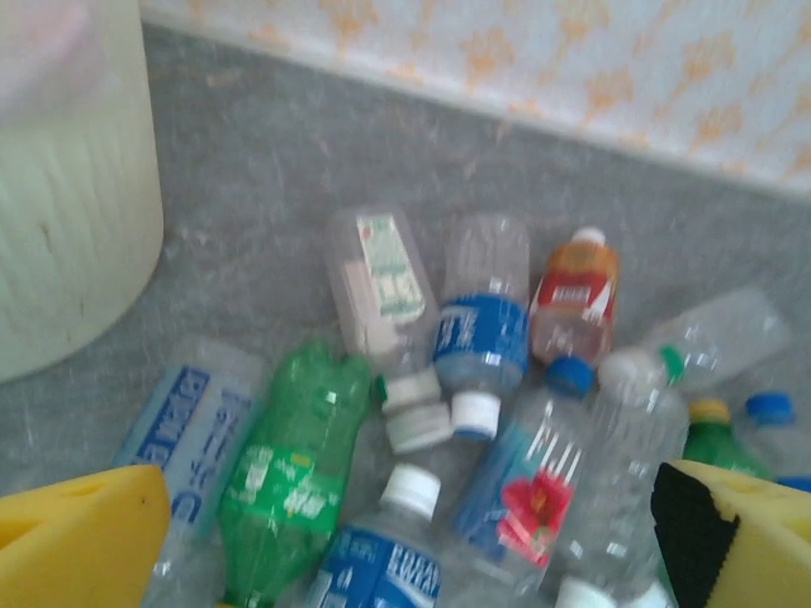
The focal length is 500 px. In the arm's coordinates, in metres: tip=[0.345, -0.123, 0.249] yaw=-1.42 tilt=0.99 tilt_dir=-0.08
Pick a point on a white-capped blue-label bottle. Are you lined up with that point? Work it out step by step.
White-capped blue-label bottle: at (379, 557)
Where the gripper would land if lowered vertically: (293, 544)
Offset right in the image ≈ 0.042 m
Offset up in the image ≈ -0.005 m
Image right, in the arm's axes = (cos(yaw), sin(yaw)) = (cos(-1.42), sin(-1.42)) = (0.150, -0.989)
Image up, in the arm's axes = (-sin(yaw), cos(yaw)) = (0.989, 0.150)
Move = offset right × image right + offset up × image up = 0.042 × (0.150, -0.989) + (-0.005) × (0.989, 0.150) = (0.001, -0.042) m
Target = tip + move = (0.345, -0.123) + (0.001, -0.042) = (0.346, -0.165) m
Distance to move = √(0.001² + (-0.042)²) = 0.042 m
Lined up (within 0.02 m)? 0.042 ≥ 0.02, so no
